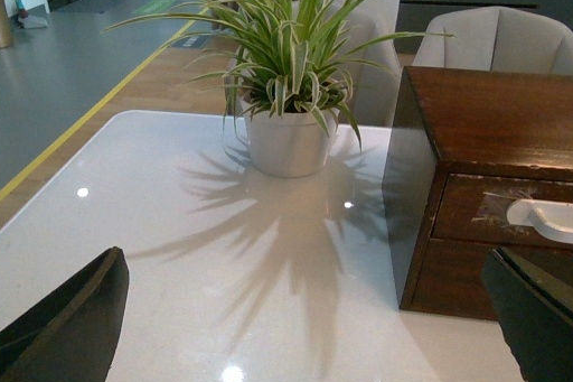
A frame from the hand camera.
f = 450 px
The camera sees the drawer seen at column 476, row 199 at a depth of 41.4 centimeters.
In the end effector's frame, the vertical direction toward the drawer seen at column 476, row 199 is down.
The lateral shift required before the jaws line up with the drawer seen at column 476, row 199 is 19.1 centimeters right.
